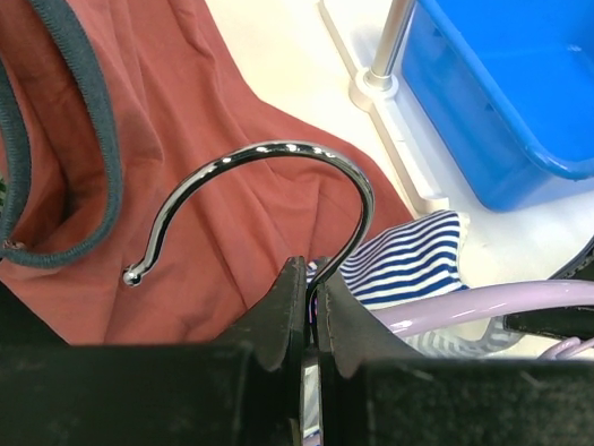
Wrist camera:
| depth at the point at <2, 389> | 33 millimetres |
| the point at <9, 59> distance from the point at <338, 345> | 195 millimetres |
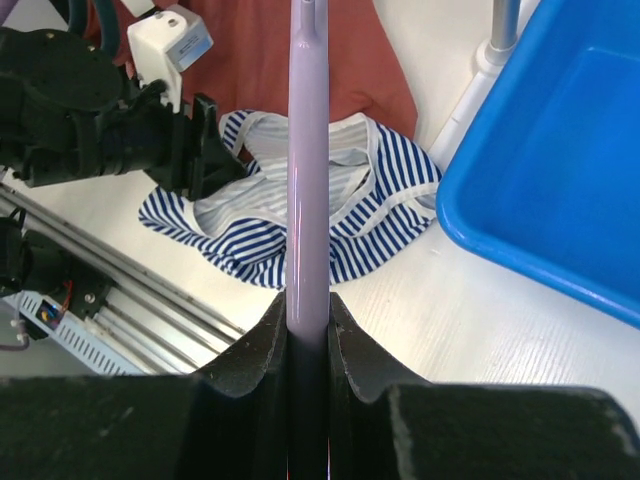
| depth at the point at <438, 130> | 453 millimetres |
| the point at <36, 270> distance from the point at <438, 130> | 553 millimetres |
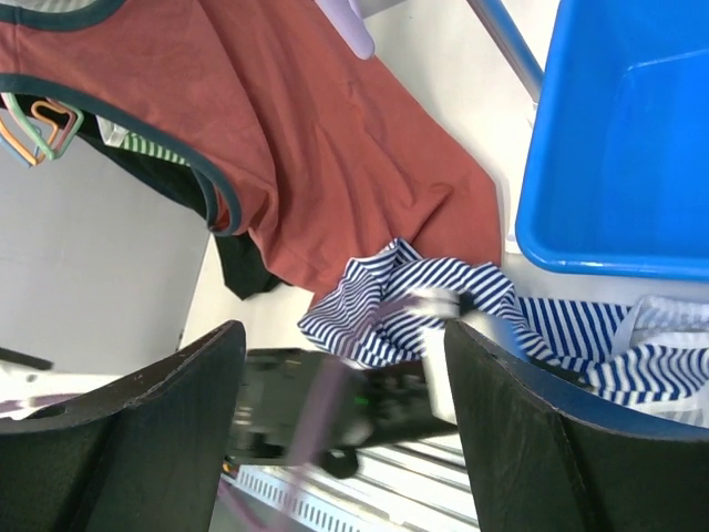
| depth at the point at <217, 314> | 837 millimetres |
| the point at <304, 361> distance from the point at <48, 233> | 734 millimetres |
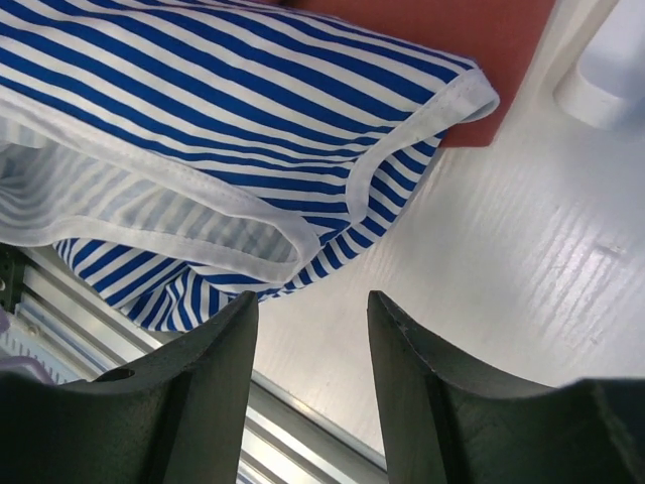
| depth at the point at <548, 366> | 204 millimetres |
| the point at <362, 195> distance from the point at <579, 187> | 102 millimetres |
